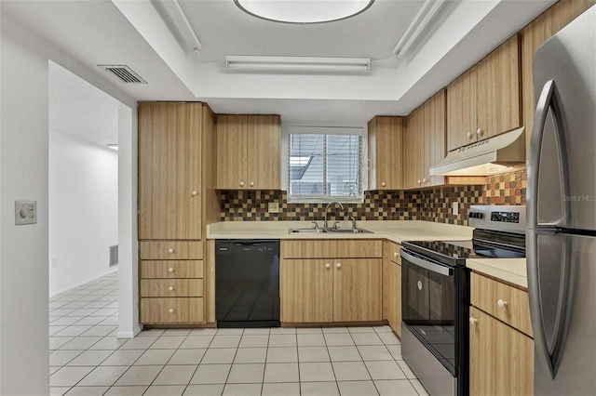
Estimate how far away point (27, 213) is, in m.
1.586
